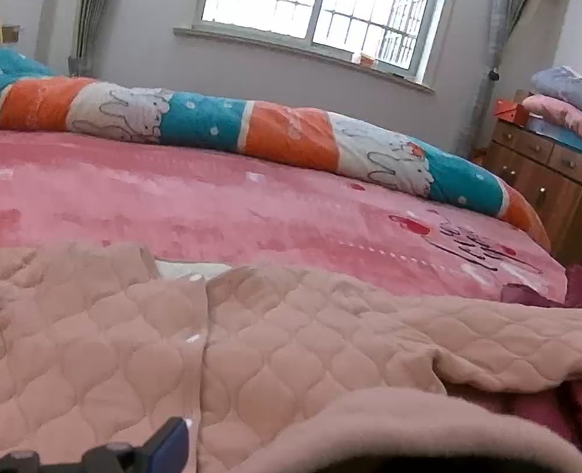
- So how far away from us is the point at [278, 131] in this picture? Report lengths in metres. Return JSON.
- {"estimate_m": 1.08}
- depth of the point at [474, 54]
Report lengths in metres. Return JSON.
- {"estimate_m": 2.29}
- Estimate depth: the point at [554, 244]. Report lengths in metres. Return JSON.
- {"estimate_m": 1.65}
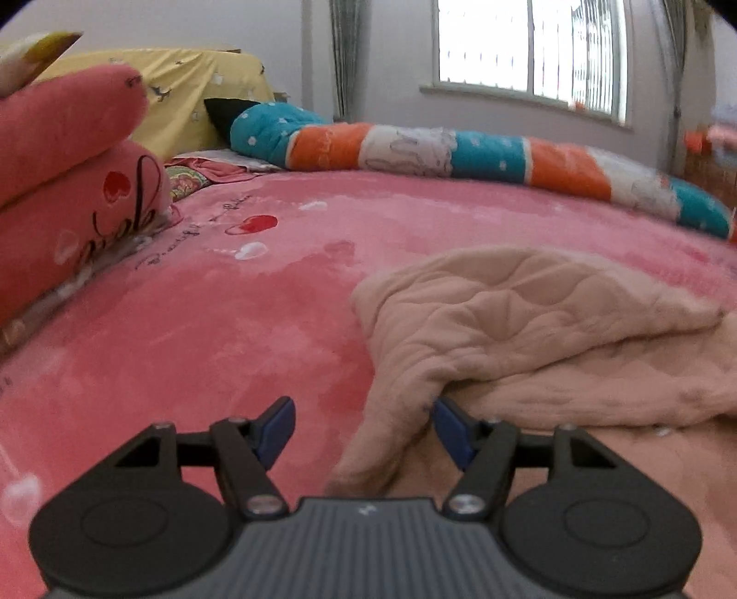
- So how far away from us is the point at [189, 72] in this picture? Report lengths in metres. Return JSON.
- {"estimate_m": 0.88}
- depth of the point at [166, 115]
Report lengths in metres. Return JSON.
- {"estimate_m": 0.85}
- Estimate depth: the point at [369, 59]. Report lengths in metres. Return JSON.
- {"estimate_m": 1.81}
